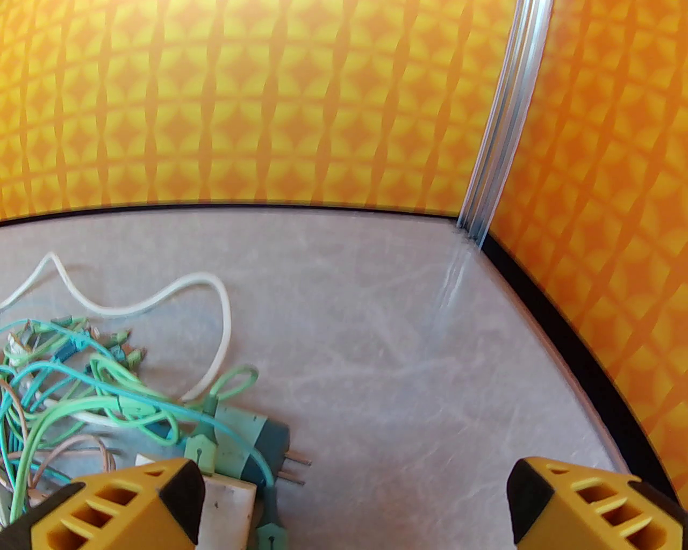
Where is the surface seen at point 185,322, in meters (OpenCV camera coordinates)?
(-0.121, 0.022, 0.253)

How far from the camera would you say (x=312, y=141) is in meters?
0.42

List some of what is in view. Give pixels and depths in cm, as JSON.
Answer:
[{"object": "teal plug", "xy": [251, 438], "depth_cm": 15.5}]

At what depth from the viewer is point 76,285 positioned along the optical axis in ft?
0.85

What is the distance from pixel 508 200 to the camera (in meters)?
0.46

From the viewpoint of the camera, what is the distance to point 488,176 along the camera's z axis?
1.536 ft

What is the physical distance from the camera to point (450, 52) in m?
0.37

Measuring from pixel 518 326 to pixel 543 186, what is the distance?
201 mm

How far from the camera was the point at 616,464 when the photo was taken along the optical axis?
0.19 metres

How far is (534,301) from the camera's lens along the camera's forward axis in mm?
398

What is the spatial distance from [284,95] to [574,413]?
444mm

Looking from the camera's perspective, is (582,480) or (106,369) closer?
(582,480)

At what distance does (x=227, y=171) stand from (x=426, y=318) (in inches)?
11.90

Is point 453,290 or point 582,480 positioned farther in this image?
point 453,290

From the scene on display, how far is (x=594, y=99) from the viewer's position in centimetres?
27.3

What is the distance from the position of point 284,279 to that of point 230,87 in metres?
0.25

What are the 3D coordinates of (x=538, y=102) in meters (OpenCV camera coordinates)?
(0.257, -0.253, 0.371)

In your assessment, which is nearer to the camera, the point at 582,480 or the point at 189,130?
the point at 582,480
